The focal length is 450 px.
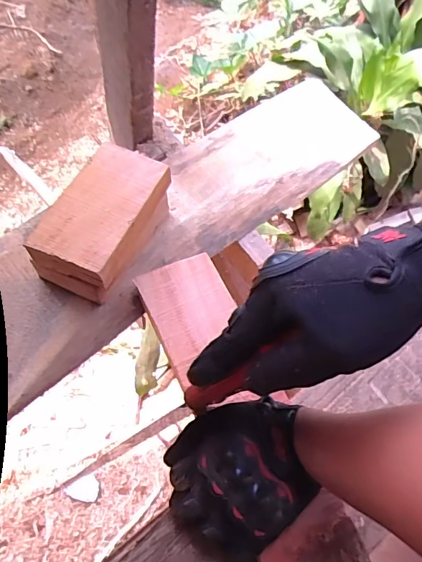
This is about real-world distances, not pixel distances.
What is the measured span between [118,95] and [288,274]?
447 mm

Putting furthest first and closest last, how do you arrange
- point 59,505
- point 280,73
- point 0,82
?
point 0,82, point 280,73, point 59,505

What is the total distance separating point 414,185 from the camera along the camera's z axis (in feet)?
4.500

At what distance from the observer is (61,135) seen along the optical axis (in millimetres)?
2329

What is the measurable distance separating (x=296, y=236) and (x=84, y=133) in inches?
57.91

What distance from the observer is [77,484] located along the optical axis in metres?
1.146

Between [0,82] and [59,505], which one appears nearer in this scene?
[59,505]

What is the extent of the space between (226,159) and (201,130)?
1.772 metres

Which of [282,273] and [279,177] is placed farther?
[279,177]

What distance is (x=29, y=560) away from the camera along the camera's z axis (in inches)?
40.15

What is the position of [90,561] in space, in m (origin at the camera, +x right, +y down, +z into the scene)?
(-0.268, 0.627, 1.003)

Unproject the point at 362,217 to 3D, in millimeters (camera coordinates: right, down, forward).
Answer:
(468, -196, 1387)

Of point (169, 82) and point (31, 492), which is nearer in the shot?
point (31, 492)

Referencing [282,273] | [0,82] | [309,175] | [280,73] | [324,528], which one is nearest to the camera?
[282,273]

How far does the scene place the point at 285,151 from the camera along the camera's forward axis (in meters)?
0.662

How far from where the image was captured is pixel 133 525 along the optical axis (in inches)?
40.45

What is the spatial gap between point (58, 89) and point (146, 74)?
7.048 ft

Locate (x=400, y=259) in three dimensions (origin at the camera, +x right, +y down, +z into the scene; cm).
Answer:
(11.1, -1.2, 26.4)

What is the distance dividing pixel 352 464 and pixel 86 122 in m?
2.433

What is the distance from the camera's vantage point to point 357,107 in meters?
1.129

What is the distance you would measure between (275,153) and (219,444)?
17.02 inches

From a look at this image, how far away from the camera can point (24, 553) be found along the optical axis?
1031mm

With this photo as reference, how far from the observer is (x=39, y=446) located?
130.7 centimetres
